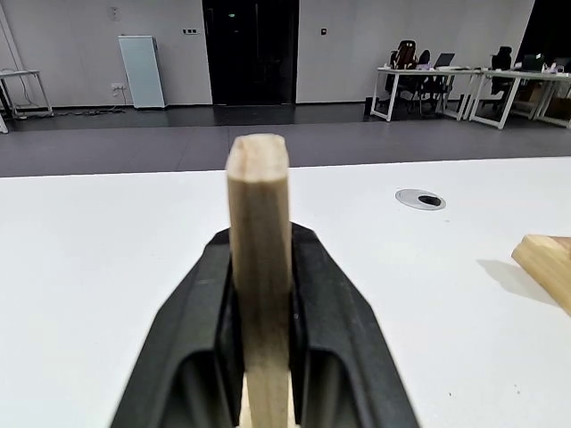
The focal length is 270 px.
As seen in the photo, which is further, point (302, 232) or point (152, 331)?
point (302, 232)

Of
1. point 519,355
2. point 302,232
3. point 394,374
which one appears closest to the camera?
point 394,374

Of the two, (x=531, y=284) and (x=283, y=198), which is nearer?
(x=283, y=198)

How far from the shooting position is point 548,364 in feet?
0.516

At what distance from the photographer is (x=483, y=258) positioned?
9.54 inches

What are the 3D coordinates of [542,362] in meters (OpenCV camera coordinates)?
(0.154, 0.082, 0.158)

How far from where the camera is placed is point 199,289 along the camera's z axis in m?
0.064

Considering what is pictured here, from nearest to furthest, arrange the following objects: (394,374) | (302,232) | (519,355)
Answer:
1. (394,374)
2. (302,232)
3. (519,355)

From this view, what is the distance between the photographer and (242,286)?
0.063 meters

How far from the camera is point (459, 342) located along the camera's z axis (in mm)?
169

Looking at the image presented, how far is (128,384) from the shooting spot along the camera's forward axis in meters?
0.048

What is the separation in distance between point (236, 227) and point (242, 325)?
26 millimetres

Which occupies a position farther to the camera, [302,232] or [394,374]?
[302,232]

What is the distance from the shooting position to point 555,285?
0.661 ft

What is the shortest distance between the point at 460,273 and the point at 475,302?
0.106 feet

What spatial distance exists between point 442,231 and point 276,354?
10.51 inches

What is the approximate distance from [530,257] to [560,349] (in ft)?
0.269

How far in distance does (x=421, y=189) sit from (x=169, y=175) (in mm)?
350

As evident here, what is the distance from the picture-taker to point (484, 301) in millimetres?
198

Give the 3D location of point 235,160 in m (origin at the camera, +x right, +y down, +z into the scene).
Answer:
(-0.011, -0.015, 0.064)

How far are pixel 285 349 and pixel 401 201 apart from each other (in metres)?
0.306

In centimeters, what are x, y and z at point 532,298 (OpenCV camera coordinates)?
(18.6, 5.5, 20.0)

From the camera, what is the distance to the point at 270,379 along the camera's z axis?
0.245ft
